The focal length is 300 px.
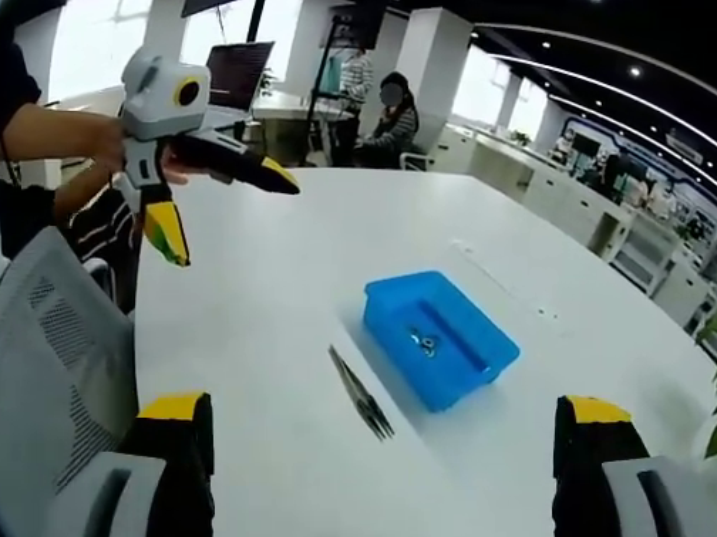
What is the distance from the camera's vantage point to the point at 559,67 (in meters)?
3.456

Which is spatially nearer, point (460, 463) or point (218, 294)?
point (460, 463)

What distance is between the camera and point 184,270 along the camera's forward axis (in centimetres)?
37.8

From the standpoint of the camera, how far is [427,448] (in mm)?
243

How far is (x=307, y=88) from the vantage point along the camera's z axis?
3903 mm

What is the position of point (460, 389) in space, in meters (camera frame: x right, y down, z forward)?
(0.092, 0.113, 0.249)

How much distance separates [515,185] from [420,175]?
2.989 m

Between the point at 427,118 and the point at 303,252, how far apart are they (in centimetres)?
218.8

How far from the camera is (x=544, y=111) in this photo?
5.106 meters

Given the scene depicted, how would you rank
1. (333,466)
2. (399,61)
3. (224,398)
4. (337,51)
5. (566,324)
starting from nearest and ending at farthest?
1. (333,466)
2. (224,398)
3. (566,324)
4. (337,51)
5. (399,61)

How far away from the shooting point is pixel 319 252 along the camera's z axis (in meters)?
0.484

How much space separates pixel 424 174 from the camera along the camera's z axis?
1.041 meters

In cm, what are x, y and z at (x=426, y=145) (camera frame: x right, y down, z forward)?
(55.9, -105.0, 235.5)

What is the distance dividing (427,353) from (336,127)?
242.2 cm

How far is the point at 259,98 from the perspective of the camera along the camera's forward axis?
7.998 feet

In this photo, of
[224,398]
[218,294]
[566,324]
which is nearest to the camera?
[224,398]

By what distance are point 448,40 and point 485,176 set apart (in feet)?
7.467

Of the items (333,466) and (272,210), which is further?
(272,210)

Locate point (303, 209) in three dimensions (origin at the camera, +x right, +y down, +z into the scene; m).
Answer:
(-0.113, -0.120, 0.601)

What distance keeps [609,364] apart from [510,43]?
5.484m

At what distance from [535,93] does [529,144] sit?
153.1 cm

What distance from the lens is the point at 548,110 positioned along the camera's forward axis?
5.049 meters

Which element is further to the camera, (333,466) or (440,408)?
(440,408)
